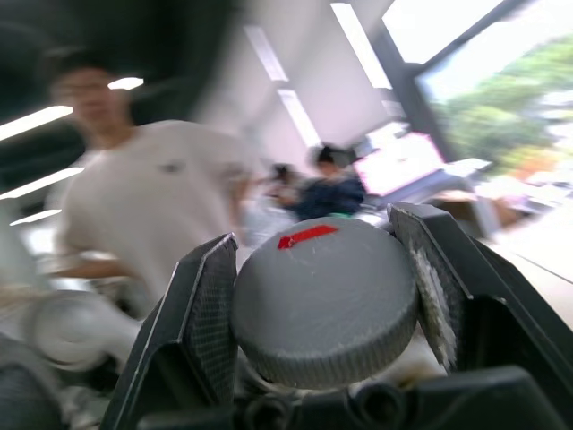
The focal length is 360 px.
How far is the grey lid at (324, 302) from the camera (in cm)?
8.5
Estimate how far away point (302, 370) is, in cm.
7.4
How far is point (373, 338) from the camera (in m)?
0.07
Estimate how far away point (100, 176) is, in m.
0.97
